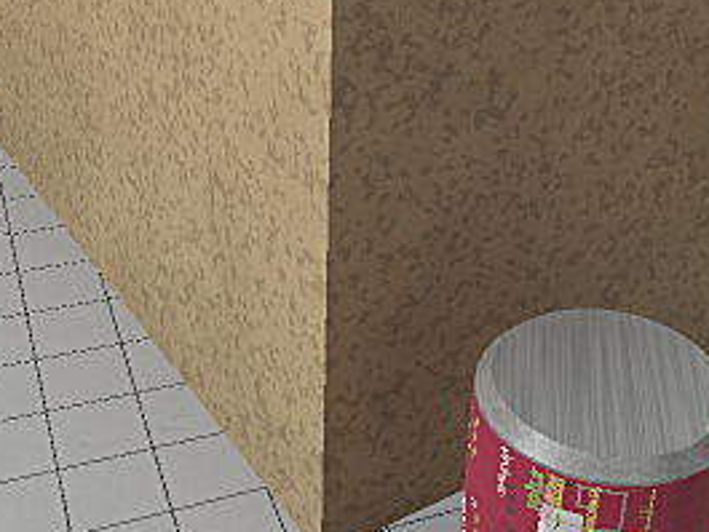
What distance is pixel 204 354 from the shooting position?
460mm

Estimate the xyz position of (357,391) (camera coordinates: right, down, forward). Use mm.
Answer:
(1, 39, 384)

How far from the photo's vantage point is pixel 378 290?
36.7 cm

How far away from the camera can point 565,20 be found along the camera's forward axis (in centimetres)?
35.3

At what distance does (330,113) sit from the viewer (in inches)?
12.75

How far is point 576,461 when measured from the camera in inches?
10.83

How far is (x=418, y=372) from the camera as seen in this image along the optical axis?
395 millimetres

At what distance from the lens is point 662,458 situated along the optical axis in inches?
10.79

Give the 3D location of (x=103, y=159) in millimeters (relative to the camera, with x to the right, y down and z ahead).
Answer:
(-103, -45, 506)

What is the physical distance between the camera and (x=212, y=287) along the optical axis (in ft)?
1.43

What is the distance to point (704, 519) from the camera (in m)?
0.29

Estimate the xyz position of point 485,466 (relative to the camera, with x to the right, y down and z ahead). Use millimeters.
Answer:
(32, 48, 296)
